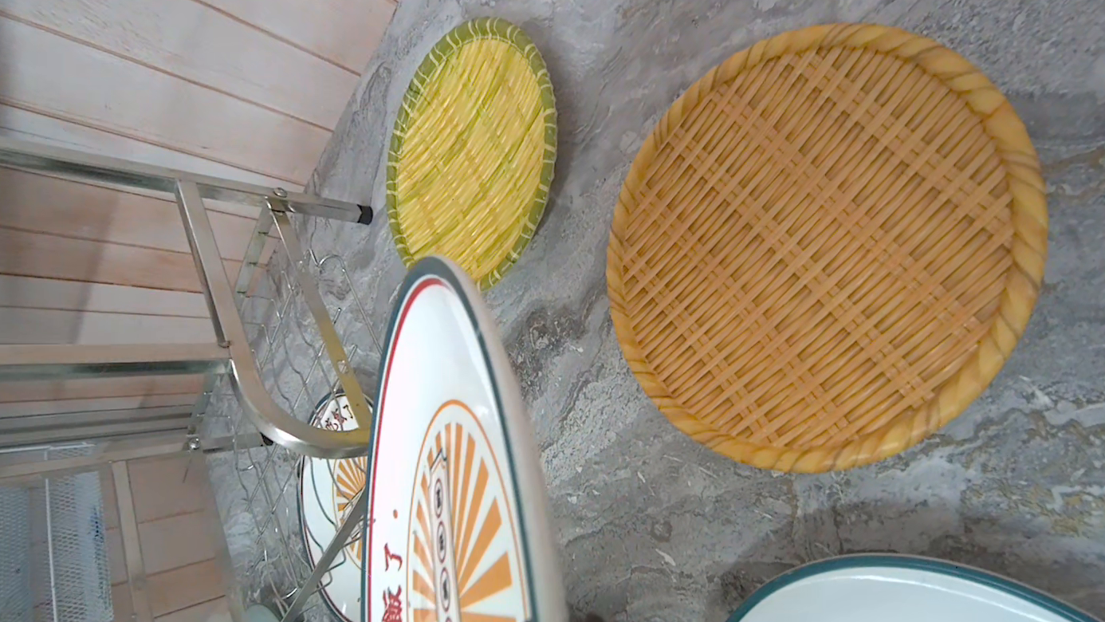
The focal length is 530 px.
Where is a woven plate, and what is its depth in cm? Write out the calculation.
Pixel: (827, 253)
Edges: (691, 87), (963, 408)
Span in pixels = sqrt((963 - 691)^2 + (408 - 87)^2) = 421 px
Actual span: about 17.9 cm
Depth = focal length * actual span / span in pixels = 530 * 17.9 / 421 = 22.5 cm
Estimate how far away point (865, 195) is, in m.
0.23
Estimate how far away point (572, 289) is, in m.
0.35
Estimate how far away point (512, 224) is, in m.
0.37
